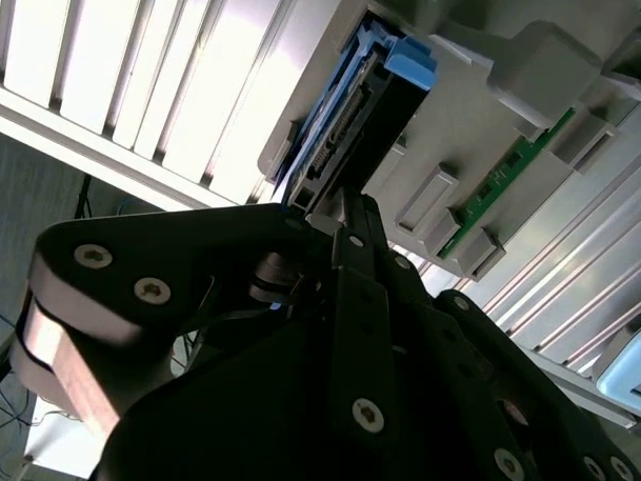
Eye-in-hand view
From the lens, the spot at (x=219, y=196) is about 13.4 inches away.
Measured point to point, the spot at (x=15, y=233) and the spot at (x=6, y=56) are 52.8 inches apart.
From where the picture was taken, the spot at (x=6, y=56) is about 11.4 inches away.
The depth at the spot at (x=499, y=61) is 6.2 inches.
The range from the camera to the spot at (x=576, y=192) is 12.8 inches.
